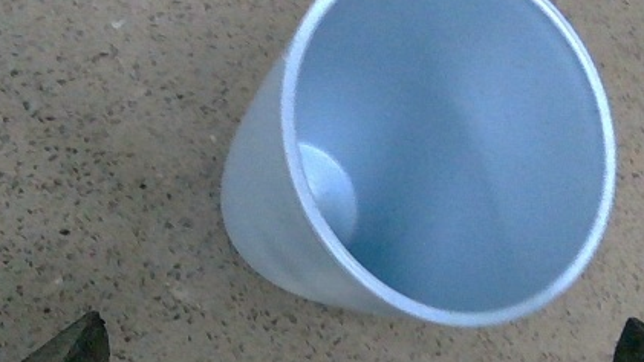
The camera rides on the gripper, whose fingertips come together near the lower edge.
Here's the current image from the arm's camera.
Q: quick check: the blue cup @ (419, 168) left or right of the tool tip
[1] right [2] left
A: 1
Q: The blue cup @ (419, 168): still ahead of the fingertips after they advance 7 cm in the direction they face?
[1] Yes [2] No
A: 1
